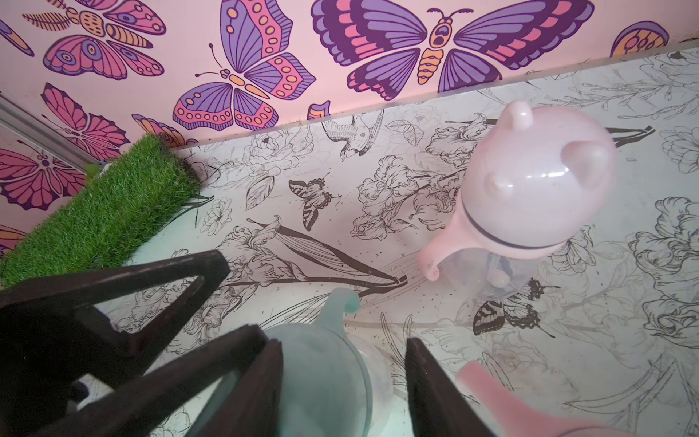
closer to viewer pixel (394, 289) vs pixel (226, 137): pixel (394, 289)
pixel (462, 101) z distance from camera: 38.7 cm
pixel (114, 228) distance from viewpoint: 37.9 cm
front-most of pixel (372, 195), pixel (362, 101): pixel (372, 195)
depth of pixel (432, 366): 7.8 cm
